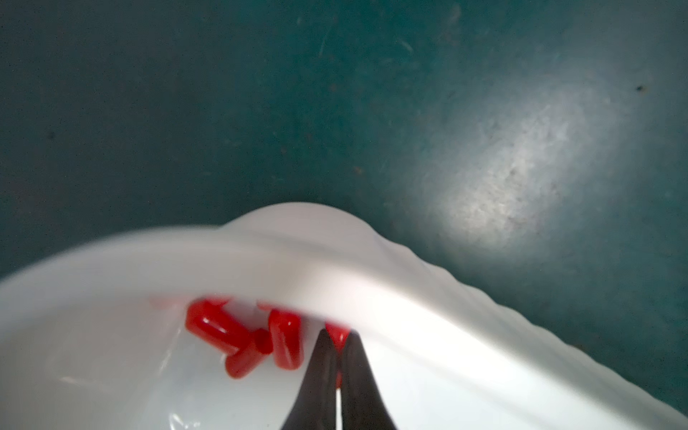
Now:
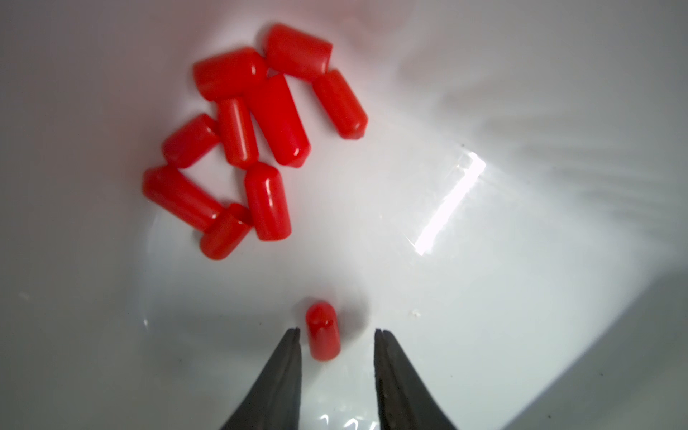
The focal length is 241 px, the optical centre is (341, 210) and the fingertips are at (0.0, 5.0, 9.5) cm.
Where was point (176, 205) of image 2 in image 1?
[212, 336]
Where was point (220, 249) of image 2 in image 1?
[241, 370]
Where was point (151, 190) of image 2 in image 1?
[193, 324]
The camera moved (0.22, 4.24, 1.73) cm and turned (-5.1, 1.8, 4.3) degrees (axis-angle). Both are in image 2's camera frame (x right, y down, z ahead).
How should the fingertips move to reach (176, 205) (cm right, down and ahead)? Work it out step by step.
Match in image 1: (212, 336)
Lens distortion: small, but non-square pixels can throw off triangulation
Depth by eye: about 7.8 cm
Right of the camera = (x - centre x) * depth / focal length = (176 - 341) * 7.8 / 241 = -5.3 cm
Down from the camera = (y - centre y) * depth / focal length = (205 - 210) * 7.8 / 241 = -0.2 cm
From the fingertips = (right, down, depth) - fingertips = (-5.3, -0.2, 7.8) - (0.0, 5.0, 9.5) = (-5.3, -5.2, -1.7) cm
Between the fingers? no
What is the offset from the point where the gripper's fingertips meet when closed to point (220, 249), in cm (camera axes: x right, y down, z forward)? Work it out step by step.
Match in image 1: (241, 370)
Lens distortion: small, but non-square pixels can throw off triangulation
Depth by eye: about 8.4 cm
Right of the camera = (x - centre x) * depth / focal length = (220 - 341) * 8.4 / 241 = -4.2 cm
Down from the camera = (y - centre y) * depth / focal length = (249 - 210) * 8.4 / 241 = 1.4 cm
From the fingertips = (right, down, depth) - fingertips = (-4.2, 1.4, 8.4) - (0.0, 5.0, 9.5) = (-4.2, -3.6, -1.1) cm
Between the fingers? no
